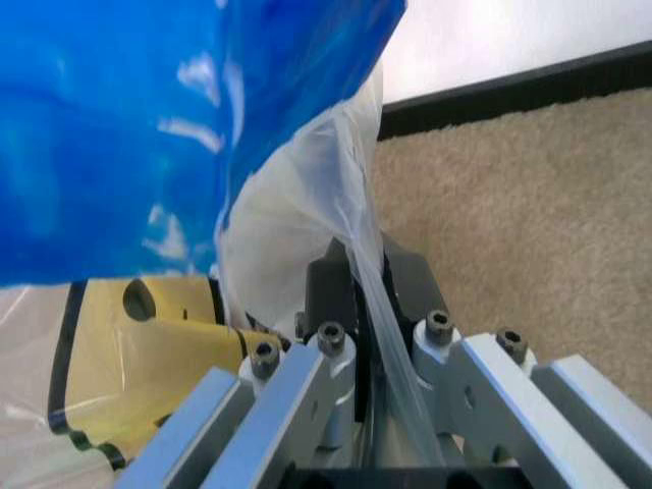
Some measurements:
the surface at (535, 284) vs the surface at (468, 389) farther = surface at (535, 284)
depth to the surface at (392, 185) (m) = 0.477
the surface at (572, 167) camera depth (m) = 0.402
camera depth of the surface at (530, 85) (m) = 0.415
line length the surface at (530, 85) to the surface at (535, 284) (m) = 0.191
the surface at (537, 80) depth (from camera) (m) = 0.410
